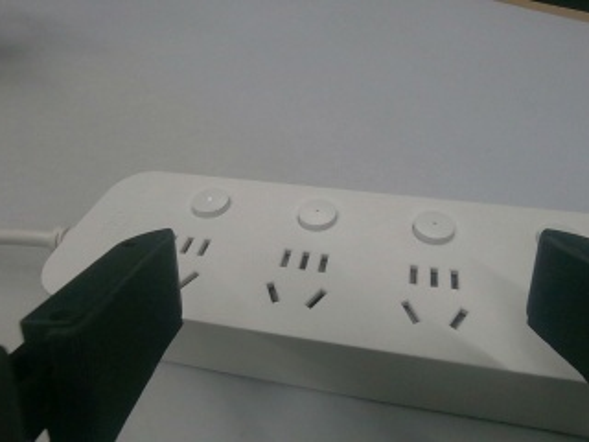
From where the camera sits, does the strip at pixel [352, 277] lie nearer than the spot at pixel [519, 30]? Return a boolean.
true
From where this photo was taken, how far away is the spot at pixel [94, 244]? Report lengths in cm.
about 14cm
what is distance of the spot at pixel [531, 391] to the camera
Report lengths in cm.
about 10cm
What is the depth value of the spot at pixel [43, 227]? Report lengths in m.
about 0.19m
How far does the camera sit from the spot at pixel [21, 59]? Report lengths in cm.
about 35cm
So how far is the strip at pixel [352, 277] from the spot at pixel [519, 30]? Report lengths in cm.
about 36cm
